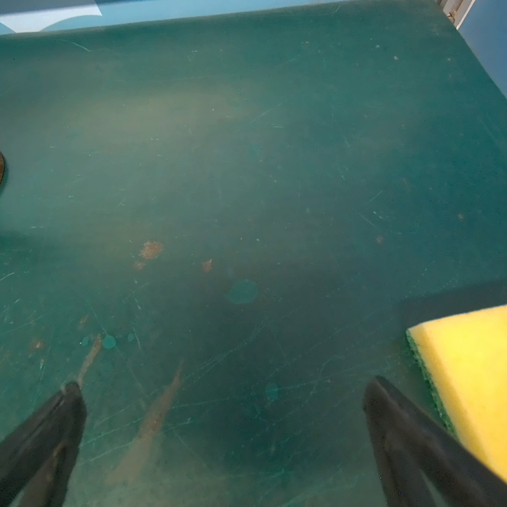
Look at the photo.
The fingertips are sixty-eight millimetres off the table.
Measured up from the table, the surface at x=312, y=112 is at zero millimetres.
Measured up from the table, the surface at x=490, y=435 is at twenty-one millimetres.
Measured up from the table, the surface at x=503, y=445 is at twenty-one millimetres.
